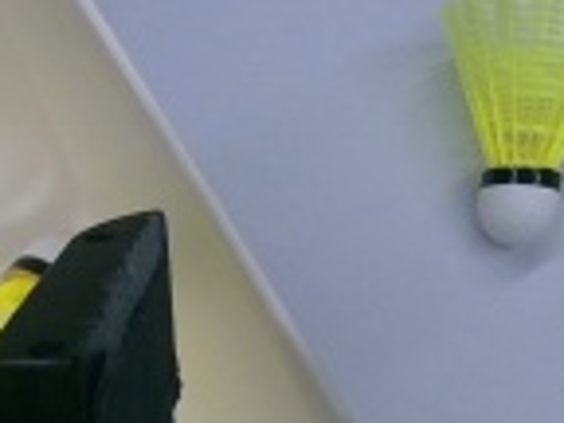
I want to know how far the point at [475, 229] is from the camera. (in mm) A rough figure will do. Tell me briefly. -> About 297 mm from the camera.
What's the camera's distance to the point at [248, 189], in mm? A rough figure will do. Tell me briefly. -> Somewhere near 298 mm.
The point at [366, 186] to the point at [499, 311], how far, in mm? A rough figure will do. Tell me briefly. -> Around 64 mm.
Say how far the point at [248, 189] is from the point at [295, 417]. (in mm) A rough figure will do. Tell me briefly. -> approx 81 mm
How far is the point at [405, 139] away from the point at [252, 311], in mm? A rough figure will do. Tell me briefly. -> About 86 mm apart.
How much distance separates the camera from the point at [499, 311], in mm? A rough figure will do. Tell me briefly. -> It's about 284 mm away.
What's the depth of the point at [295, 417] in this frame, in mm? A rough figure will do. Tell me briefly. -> Roughly 265 mm.
